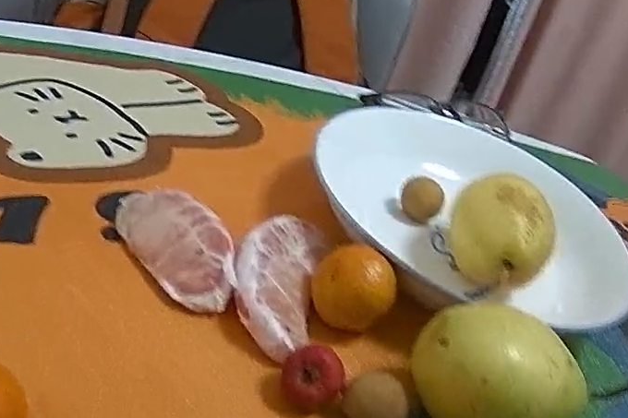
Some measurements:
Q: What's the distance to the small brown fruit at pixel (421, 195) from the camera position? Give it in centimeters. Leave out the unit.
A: 39.6
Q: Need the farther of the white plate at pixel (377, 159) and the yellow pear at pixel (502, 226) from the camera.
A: white plate
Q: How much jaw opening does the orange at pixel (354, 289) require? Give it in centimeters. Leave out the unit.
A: 4.0
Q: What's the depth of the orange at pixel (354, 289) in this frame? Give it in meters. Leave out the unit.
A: 0.305
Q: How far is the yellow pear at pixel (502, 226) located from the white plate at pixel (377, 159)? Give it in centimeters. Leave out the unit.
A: 11.2
